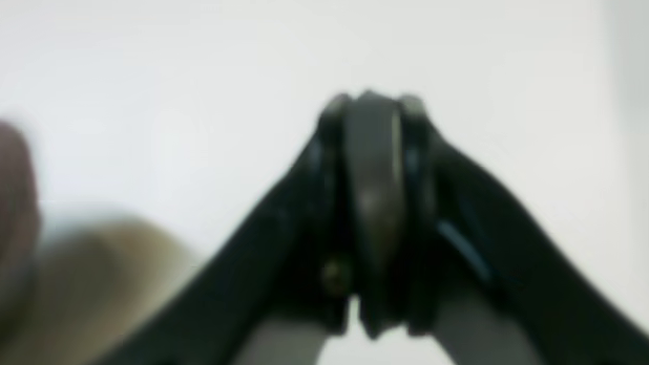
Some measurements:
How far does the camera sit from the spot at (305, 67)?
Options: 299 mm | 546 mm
299 mm
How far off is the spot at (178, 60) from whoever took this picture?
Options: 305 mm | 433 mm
305 mm
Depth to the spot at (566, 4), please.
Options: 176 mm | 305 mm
305 mm
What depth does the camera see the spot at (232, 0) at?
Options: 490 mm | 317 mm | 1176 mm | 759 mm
317 mm
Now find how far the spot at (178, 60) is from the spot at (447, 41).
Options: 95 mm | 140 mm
140 mm
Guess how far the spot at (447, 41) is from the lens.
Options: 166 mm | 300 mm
300 mm
